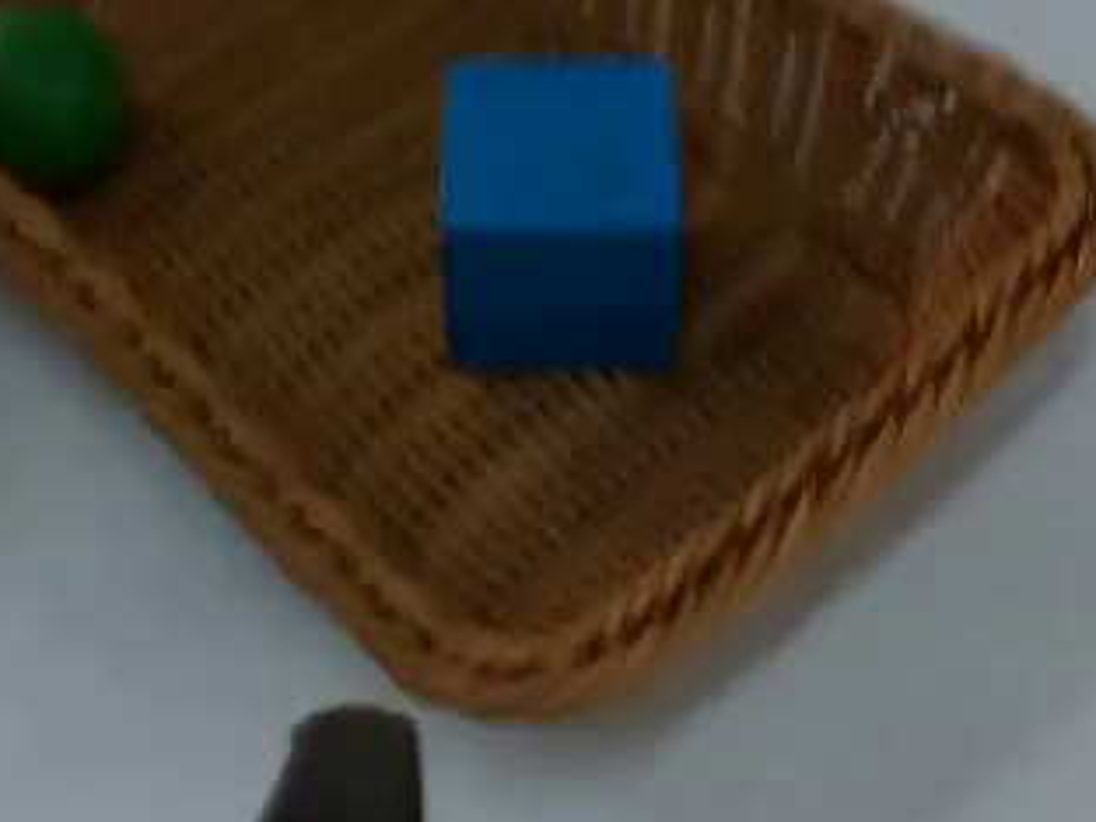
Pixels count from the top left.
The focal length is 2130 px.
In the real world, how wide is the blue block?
Approx. 0.048 metres.
